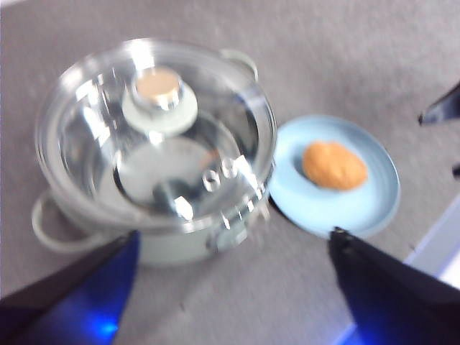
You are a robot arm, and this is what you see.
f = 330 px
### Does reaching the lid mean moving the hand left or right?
Horizontally, the lid is offset from the gripper to the left.

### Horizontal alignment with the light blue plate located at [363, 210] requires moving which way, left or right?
To bring the tool in line with the light blue plate, nudge it right.

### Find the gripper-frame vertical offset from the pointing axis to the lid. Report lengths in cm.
In the gripper frame, the vertical correction needed to align with the lid is 0.2 centimeters up.

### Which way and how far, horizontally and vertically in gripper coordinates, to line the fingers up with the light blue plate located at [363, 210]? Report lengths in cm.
In gripper coordinates, pointing the fingers straight at the light blue plate located at [363, 210] calls for a shift of 18.3 centimeters right and 14.2 centimeters down.

